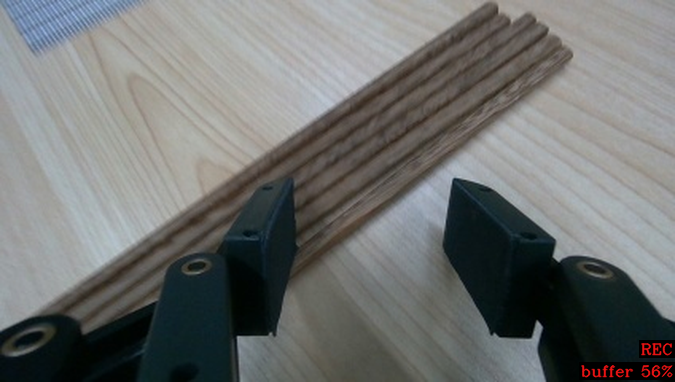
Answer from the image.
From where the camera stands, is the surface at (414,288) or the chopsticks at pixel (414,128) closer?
surface at (414,288)
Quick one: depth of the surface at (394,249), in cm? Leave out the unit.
10.9
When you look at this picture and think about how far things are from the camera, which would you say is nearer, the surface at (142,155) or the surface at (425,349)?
surface at (425,349)
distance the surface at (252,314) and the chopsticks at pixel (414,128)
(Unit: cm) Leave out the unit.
8.6
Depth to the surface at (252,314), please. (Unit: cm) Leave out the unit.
7.1
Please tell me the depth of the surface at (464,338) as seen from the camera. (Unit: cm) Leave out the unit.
9.6
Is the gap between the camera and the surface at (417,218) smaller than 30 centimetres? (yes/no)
Yes.
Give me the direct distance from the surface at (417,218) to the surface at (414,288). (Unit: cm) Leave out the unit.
2.3
